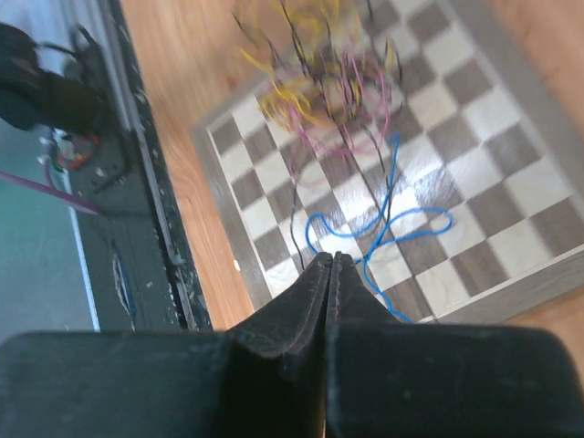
Where along the depth axis is the chessboard at x=497, y=161, counting from the camera?

0.276 m

how far left-right is the chessboard at x=497, y=161 relative to the hand

0.113 m to the right

